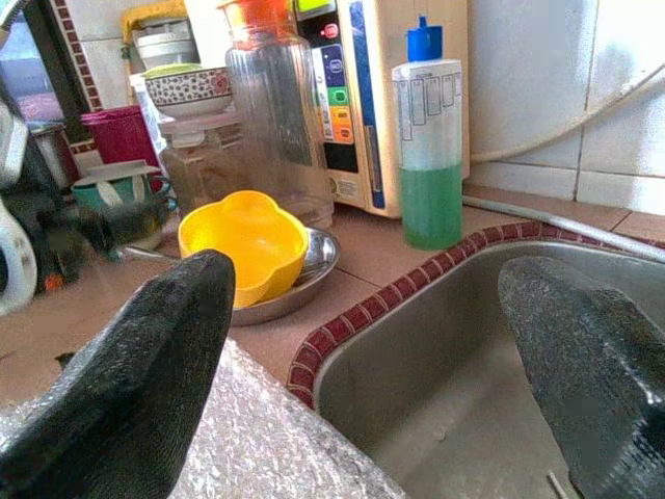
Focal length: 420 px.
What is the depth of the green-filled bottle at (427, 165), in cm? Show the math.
Actual size ~ 19.4 cm
Edge pixels: (427, 26), (427, 248)
Size in the image = 248 - 26 = 222 px
Distance = focal length * actual size / size in the image = 420 * 19.4 / 222 = 36.7 cm
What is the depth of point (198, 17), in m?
0.61
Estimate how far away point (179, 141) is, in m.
0.46
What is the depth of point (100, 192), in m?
0.45
